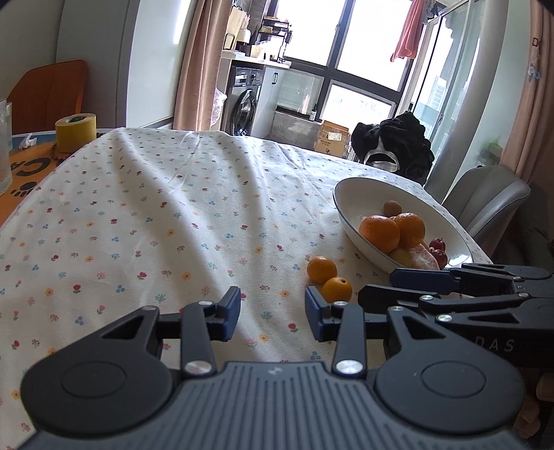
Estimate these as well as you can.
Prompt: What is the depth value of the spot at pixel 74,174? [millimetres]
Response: Maybe 258 mm.

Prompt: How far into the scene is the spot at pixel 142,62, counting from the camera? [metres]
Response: About 0.700 m from the camera.

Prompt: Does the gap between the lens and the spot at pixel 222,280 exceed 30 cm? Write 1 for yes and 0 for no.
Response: 0

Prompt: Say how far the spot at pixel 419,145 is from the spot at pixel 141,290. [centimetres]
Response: It's about 131.6 cm.

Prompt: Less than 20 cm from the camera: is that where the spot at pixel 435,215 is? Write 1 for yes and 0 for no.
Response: 0

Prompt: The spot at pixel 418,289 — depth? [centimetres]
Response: Looks like 16.6 cm.

